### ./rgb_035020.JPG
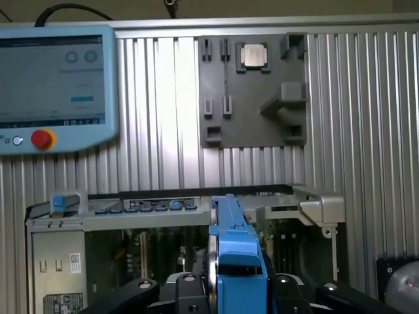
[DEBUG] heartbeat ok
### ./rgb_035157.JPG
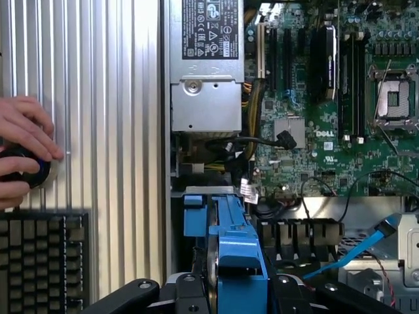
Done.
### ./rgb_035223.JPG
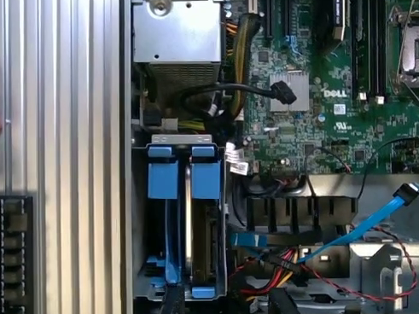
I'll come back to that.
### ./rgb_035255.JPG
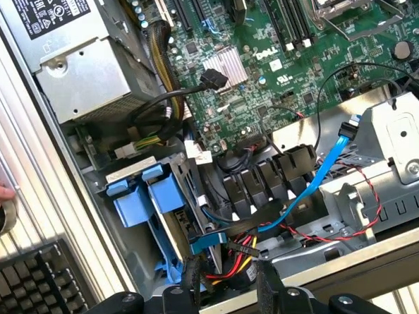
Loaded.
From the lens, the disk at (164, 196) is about twenty-three centimetres away.
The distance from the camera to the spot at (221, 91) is thirty-five centimetres.
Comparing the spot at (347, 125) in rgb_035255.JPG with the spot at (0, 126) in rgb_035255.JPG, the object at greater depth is the spot at (0, 126) in rgb_035255.JPG.
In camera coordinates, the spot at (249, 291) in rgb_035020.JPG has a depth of ten centimetres.
